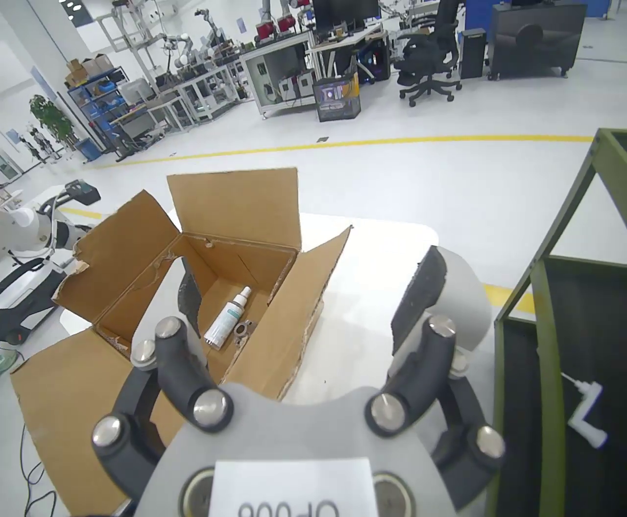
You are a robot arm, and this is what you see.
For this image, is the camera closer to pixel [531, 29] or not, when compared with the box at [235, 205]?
No

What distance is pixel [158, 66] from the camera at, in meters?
Roughly 4.689 meters

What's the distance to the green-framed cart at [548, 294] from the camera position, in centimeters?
Roughly 48.5 centimeters

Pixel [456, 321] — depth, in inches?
Roughly 3.0 inches

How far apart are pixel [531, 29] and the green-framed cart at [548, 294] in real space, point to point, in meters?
Roughly 3.100 meters

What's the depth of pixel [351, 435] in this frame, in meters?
Roughly 0.054 meters

